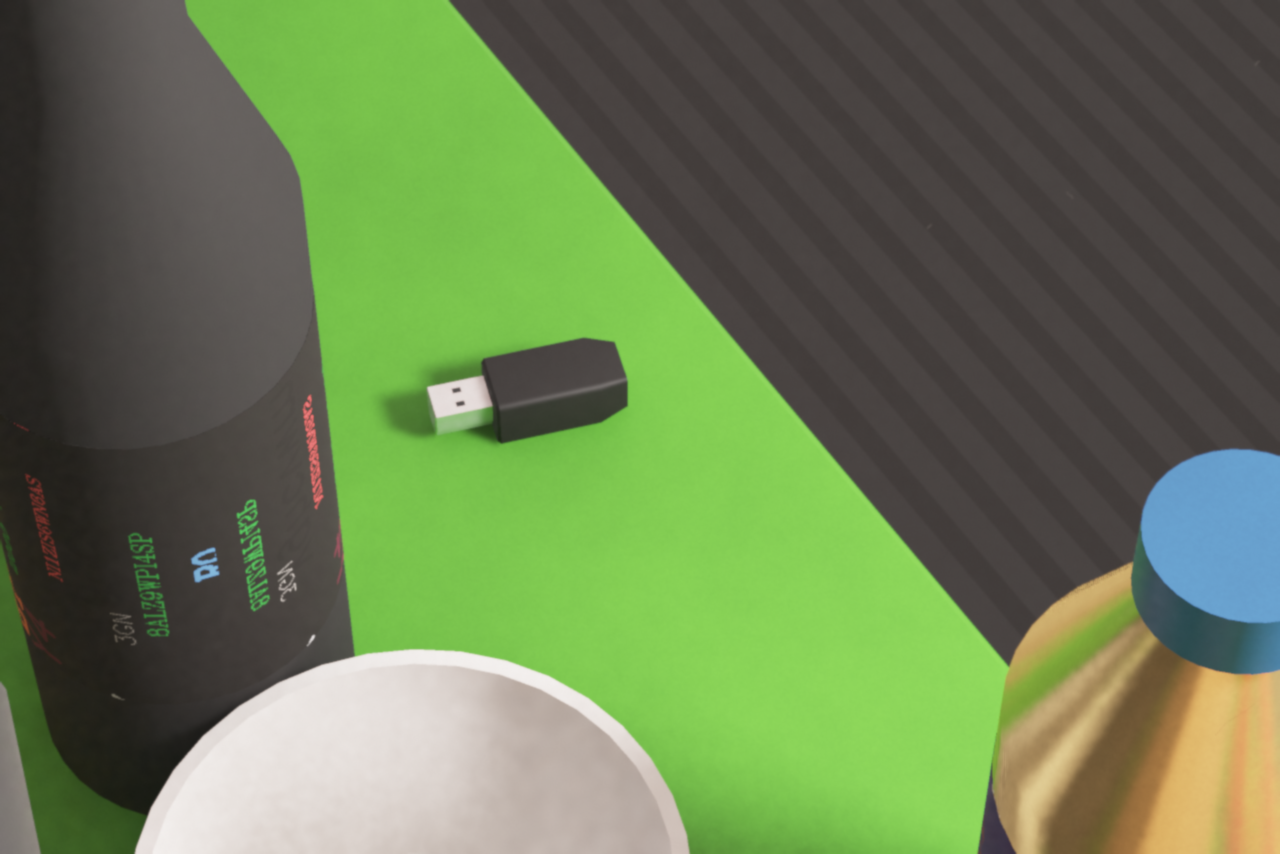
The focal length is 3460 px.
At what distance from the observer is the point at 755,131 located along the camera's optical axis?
1769 mm

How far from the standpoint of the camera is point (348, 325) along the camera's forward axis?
71.9cm

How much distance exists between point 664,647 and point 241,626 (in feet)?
0.331

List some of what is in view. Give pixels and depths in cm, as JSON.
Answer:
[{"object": "plug", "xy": [535, 391], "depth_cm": 69.2}]

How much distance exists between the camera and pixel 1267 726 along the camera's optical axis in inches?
19.52

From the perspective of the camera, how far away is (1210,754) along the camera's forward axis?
49.7 centimetres

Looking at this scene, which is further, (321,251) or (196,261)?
(321,251)

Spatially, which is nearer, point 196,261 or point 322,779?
point 196,261

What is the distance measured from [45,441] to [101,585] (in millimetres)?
39

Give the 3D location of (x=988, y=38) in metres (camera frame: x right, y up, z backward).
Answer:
(0.182, 0.203, -1.809)

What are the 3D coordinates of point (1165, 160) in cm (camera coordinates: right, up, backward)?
(26.7, 13.5, -175.7)

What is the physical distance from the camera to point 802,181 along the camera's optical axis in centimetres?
174.8

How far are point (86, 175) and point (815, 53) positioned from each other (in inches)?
51.35

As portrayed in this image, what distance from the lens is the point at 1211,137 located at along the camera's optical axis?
5.797 ft

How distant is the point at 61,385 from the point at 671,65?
4.171 feet

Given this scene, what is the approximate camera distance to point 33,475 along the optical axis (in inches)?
22.35

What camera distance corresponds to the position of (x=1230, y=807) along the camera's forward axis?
0.501 m

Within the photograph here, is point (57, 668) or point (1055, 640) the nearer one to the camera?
point (1055, 640)
